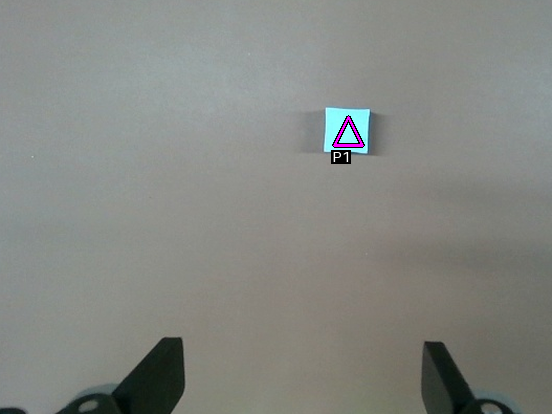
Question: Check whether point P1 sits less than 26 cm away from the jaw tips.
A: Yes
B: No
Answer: B

